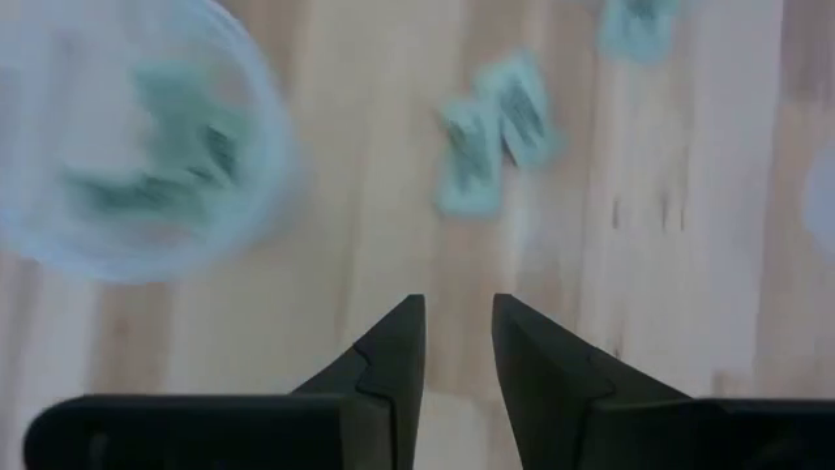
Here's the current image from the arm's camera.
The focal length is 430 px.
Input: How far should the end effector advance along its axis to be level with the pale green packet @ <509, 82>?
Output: Around 15.0 centimeters forward.
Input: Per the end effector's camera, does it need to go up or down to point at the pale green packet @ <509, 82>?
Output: That's a move up.
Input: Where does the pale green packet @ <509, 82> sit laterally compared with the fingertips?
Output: 3.9 centimeters right, approximately.
